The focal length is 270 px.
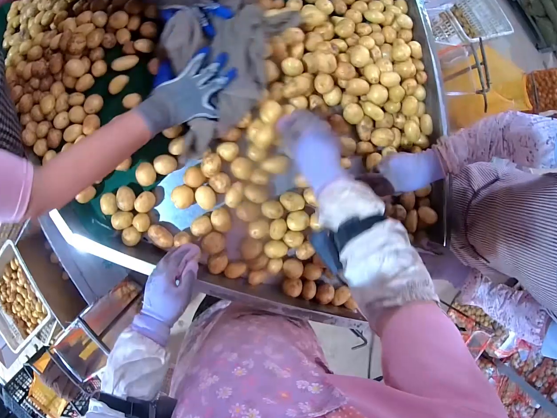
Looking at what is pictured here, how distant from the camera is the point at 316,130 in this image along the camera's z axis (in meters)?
0.43

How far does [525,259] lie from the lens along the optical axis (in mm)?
345

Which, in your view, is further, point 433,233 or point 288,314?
point 433,233

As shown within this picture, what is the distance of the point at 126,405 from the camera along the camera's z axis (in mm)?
252

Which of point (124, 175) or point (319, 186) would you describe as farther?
point (124, 175)

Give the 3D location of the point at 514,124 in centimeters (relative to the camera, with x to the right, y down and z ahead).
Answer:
(42.2, -16.4, 33.3)

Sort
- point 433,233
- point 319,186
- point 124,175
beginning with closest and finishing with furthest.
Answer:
point 319,186
point 124,175
point 433,233

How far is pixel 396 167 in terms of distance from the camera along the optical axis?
18.06 inches

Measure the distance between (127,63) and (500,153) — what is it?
2.473 ft

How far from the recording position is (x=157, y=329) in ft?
1.10

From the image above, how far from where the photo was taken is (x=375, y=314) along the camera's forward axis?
31.6 centimetres

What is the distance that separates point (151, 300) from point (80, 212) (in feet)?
0.97

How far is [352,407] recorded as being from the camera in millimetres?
186

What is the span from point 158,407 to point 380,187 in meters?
0.53

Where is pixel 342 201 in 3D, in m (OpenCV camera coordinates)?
(0.090, -0.011, 0.377)

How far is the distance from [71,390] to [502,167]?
1.50 meters

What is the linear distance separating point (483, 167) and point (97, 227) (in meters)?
0.92

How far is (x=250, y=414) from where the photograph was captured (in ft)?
0.65

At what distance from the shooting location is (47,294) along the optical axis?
84.3cm

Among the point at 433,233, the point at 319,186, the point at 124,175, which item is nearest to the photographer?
the point at 319,186

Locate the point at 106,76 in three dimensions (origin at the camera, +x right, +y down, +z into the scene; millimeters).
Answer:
(-385, -305, 470)

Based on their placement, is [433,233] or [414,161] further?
[433,233]

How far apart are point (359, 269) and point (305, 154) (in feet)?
0.63
